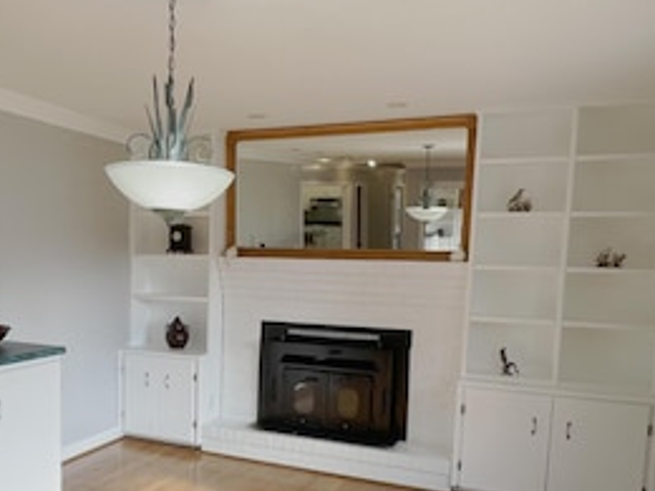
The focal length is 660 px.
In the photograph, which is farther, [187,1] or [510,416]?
[510,416]

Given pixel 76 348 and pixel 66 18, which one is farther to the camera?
pixel 76 348

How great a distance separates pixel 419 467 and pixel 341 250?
1.57m

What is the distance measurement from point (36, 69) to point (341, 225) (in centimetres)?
233

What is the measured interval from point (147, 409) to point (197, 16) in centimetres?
324

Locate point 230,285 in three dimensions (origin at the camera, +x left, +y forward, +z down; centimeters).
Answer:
(77, 502, 33)

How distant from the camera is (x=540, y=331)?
14.9 feet

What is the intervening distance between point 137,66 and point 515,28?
173 centimetres

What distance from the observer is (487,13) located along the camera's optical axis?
2.79 meters

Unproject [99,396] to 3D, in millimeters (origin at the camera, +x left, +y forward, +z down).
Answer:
(1741, 4698, 1152)

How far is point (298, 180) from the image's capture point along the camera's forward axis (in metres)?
5.03

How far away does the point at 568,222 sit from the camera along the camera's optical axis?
13.9 feet

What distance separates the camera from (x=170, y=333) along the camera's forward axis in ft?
16.5

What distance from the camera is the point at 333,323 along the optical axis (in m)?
4.80

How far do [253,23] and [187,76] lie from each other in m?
0.87

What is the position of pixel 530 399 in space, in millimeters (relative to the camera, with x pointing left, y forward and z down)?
(-1180, 4128, 953)

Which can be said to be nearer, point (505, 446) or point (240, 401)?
point (505, 446)

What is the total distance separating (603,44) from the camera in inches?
126

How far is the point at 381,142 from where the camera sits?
483 cm

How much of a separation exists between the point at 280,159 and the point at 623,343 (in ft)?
8.50

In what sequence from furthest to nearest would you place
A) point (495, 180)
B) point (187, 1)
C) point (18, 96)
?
point (495, 180) > point (18, 96) > point (187, 1)

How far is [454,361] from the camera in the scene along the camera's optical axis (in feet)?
15.1

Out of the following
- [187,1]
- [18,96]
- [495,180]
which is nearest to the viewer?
[187,1]
